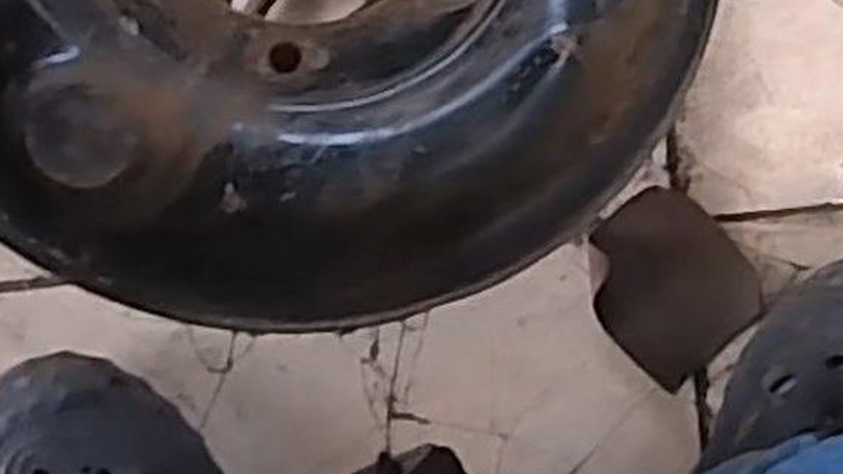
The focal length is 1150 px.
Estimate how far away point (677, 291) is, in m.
0.658
